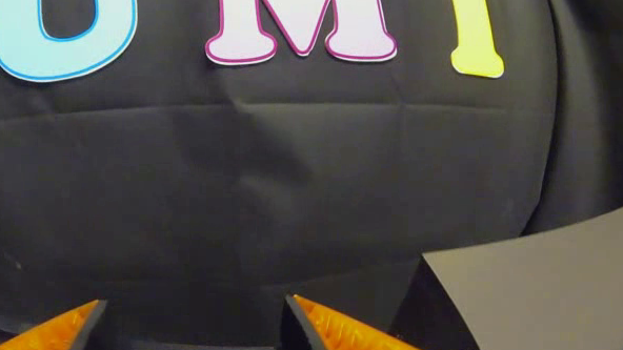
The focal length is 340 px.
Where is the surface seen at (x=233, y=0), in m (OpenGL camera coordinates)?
(-0.106, 0.329, -0.488)

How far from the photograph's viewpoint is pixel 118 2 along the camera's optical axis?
42.9 cm

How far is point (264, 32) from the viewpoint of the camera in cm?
52.1

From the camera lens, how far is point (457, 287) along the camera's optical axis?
0.18 metres

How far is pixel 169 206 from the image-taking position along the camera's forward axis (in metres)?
0.55

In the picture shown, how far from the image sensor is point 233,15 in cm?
49.6

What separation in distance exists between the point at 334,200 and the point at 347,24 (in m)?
0.36

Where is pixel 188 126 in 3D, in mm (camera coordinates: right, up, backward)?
(-195, 91, -526)

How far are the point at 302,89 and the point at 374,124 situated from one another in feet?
0.51

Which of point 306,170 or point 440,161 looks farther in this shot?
point 440,161

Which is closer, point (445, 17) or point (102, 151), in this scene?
point (102, 151)

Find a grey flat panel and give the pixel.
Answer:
(557,292)

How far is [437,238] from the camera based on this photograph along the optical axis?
75.7 centimetres

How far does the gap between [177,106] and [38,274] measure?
19.35 inches

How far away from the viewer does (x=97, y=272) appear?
54.5 cm

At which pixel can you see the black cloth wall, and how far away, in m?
(189, 177), 0.549 m

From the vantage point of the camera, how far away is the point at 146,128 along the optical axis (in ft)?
1.66

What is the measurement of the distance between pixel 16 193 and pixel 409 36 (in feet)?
2.71

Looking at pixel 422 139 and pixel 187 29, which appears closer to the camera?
pixel 187 29
